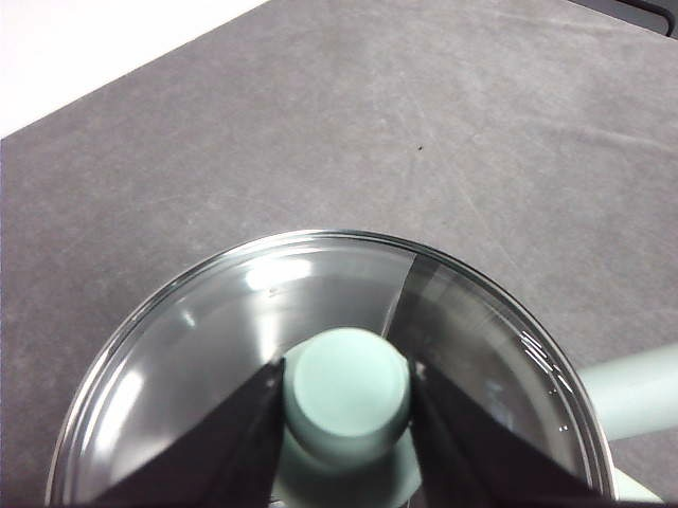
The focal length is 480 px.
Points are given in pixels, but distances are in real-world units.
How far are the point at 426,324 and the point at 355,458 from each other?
0.074 m

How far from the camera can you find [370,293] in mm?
178

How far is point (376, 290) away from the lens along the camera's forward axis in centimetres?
17.8

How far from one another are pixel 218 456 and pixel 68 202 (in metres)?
0.368

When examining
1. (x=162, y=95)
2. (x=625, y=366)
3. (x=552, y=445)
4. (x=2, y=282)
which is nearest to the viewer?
(x=552, y=445)

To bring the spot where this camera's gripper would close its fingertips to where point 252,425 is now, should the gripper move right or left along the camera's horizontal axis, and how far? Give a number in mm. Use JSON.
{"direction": "left", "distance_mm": 18}

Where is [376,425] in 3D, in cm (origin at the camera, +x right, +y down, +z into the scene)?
(0.6, 3.5, 9.9)

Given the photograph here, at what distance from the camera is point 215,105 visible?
0.463 m

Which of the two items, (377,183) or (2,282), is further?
(377,183)

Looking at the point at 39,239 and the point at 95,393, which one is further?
the point at 39,239

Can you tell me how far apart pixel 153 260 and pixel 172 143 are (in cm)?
12.9

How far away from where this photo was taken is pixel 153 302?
0.541 ft

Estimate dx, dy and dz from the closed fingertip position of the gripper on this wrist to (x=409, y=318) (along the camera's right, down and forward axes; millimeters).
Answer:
(21, -7, 49)

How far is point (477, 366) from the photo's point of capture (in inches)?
6.29

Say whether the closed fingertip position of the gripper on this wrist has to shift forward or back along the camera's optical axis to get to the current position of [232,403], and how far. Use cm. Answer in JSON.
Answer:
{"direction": "back", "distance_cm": 2.8}

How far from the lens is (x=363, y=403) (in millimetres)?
102

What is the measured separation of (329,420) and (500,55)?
54.2cm

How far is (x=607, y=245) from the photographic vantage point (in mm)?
383

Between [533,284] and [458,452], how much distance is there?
302 mm

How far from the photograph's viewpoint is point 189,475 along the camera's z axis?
0.073 m

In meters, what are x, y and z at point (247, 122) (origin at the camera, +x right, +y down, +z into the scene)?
(-0.093, -0.124, 0.452)

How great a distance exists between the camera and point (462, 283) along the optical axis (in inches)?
6.82

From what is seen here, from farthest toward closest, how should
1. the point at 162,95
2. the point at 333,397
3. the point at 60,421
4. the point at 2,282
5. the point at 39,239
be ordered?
the point at 162,95 > the point at 39,239 > the point at 2,282 > the point at 60,421 > the point at 333,397

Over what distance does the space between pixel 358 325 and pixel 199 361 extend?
56mm

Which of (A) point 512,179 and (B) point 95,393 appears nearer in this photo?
(B) point 95,393

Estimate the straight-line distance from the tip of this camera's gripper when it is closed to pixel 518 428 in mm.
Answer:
63

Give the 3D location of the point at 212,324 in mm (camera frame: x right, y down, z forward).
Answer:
(-47, 25, 168)
